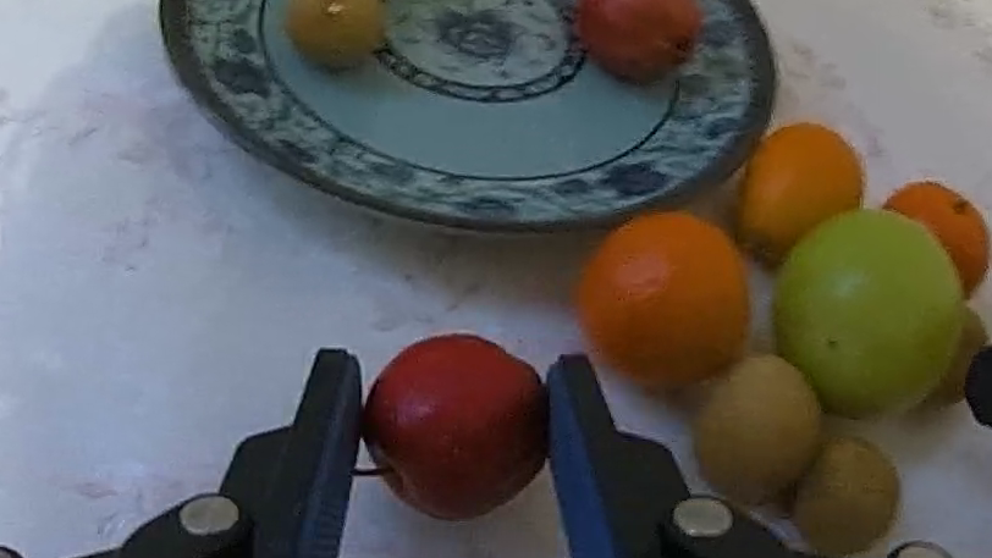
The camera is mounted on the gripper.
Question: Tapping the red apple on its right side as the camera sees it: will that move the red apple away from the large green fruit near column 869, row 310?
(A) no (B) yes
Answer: (B) yes

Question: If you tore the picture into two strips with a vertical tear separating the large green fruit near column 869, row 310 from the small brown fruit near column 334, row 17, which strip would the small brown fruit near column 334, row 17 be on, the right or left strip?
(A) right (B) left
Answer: (B) left

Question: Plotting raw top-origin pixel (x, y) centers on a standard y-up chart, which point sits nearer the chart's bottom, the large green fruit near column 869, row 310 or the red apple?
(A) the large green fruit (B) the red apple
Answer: (A) the large green fruit

